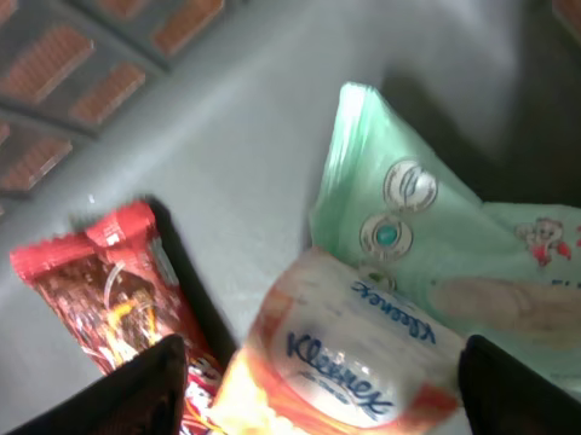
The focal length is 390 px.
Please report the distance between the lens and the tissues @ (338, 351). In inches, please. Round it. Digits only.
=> 4
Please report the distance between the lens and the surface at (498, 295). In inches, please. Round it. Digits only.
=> 4
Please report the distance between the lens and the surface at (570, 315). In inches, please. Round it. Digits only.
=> 4
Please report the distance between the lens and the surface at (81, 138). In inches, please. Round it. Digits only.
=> 6
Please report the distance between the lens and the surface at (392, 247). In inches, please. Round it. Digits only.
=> 4
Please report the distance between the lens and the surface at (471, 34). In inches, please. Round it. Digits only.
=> 5
